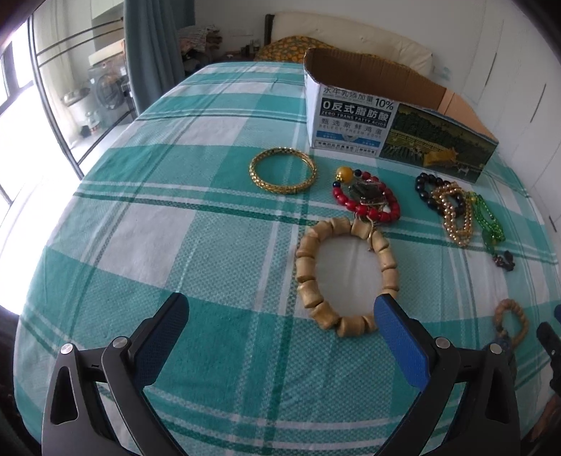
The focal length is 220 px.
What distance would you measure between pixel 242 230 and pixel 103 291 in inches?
5.16

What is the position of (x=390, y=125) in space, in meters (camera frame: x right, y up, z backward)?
(0.122, 0.115, -0.205)

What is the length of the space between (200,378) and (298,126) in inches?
11.60

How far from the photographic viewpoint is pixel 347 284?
15.2 centimetres

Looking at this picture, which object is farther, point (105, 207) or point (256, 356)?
point (105, 207)

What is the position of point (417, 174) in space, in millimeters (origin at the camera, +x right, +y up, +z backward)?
(174, 69, -237)

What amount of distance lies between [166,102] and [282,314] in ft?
1.370

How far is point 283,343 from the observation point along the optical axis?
0.413 ft

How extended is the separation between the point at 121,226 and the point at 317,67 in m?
0.380

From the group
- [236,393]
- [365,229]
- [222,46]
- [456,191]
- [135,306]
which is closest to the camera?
[236,393]

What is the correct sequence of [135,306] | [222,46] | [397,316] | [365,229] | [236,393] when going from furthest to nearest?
[222,46] → [365,229] → [135,306] → [236,393] → [397,316]

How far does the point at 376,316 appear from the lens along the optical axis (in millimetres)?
104

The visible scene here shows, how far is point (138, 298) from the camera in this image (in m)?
0.134

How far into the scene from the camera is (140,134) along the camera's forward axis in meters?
0.263

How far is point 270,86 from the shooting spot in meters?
0.369

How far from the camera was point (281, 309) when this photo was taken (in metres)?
0.140

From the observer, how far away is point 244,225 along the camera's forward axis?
0.178 metres

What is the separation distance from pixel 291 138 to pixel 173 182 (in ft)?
0.485

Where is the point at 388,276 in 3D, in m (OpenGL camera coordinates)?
(0.079, -0.035, -0.146)

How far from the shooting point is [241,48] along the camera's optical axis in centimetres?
175.2

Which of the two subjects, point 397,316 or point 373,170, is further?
point 373,170

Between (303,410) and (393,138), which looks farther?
(393,138)

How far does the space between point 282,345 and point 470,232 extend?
23.2cm
